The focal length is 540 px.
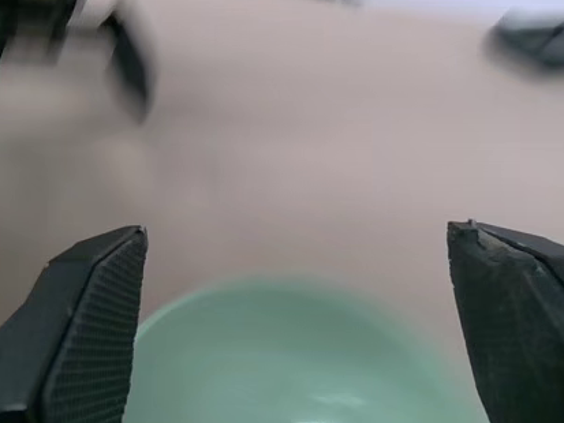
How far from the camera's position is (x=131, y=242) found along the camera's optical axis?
0.303 ft

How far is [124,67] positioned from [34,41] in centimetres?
7.2

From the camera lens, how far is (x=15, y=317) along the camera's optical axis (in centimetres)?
6.6

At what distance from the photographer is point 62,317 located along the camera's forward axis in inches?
2.55

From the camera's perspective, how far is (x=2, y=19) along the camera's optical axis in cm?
24.7

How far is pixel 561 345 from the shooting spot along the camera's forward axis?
67mm

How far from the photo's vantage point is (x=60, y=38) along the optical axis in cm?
27.2

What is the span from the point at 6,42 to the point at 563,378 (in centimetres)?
27.8

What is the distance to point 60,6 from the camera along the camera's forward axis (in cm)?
25.2

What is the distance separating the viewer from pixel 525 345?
0.248ft

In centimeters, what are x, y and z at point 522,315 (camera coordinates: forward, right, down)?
(7.6, 3.3, 1.4)

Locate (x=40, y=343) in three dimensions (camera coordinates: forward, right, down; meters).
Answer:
(0.062, -0.028, 0.015)

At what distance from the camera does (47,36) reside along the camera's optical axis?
0.264 m

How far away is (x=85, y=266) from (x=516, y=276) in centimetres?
6.0

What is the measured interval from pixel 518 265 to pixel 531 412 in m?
0.019

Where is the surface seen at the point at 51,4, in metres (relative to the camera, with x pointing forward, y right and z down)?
(0.250, -0.112, -0.101)
